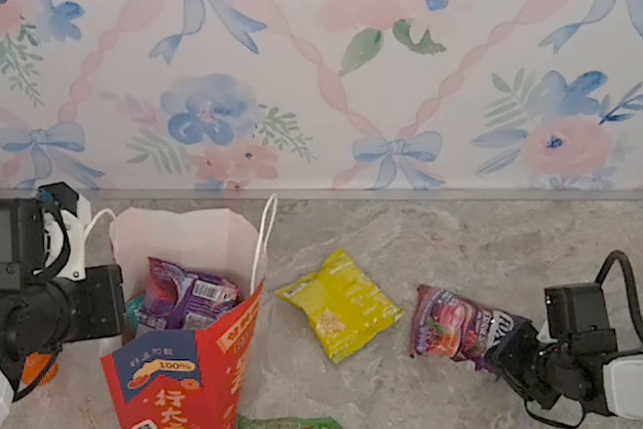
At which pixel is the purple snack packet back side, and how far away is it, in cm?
(175, 299), 86.9 cm
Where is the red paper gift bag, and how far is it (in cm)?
(174, 389), 81.6 cm
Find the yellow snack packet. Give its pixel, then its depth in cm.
(344, 307), 106.0 cm
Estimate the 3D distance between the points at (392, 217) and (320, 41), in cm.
30.7
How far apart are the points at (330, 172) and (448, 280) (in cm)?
27.8
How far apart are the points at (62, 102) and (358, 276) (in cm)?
52.3
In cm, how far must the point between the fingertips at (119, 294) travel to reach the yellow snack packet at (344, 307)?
37.7
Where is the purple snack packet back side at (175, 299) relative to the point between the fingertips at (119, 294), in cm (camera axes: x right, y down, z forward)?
4.6, 0.8, 8.5
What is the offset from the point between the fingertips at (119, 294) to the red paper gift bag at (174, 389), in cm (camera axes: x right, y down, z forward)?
5.4, 10.5, 3.2
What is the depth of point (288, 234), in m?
1.19
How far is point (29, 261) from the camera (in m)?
0.59
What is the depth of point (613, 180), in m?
1.26
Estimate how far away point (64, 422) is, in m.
0.97
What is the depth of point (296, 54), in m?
1.07
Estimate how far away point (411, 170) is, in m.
1.25
